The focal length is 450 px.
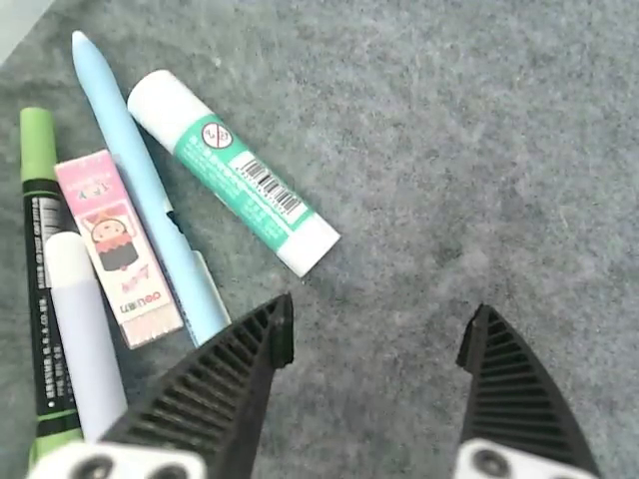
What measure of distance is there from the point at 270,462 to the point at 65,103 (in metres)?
0.138

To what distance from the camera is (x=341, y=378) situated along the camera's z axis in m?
0.151

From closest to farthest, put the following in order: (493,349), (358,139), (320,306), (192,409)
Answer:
(192,409)
(493,349)
(320,306)
(358,139)

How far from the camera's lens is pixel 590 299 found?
17.9 centimetres

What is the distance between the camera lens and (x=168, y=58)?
0.167m

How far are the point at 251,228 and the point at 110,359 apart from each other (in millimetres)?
56

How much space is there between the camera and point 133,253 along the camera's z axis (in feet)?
0.439

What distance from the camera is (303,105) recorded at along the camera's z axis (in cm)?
17.5

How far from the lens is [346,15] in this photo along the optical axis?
189 millimetres

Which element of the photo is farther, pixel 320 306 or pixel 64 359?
pixel 320 306

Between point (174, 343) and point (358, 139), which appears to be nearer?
point (174, 343)

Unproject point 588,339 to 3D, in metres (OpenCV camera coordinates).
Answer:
(0.100, 0.039, 0.175)

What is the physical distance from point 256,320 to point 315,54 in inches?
4.58

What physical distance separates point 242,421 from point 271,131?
4.41 inches

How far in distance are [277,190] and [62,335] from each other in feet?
0.245

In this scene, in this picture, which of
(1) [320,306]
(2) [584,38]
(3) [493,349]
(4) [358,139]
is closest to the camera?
(3) [493,349]

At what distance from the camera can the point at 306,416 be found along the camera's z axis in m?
0.145

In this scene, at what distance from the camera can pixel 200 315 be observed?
0.138 metres

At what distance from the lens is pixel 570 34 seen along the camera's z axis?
8.31 inches

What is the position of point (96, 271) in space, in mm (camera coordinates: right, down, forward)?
(-68, 9, 132)

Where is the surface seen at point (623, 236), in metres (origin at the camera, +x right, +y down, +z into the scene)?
(0.124, -0.002, 0.190)

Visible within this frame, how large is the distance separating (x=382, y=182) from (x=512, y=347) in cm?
8.5

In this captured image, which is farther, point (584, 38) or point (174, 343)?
point (584, 38)
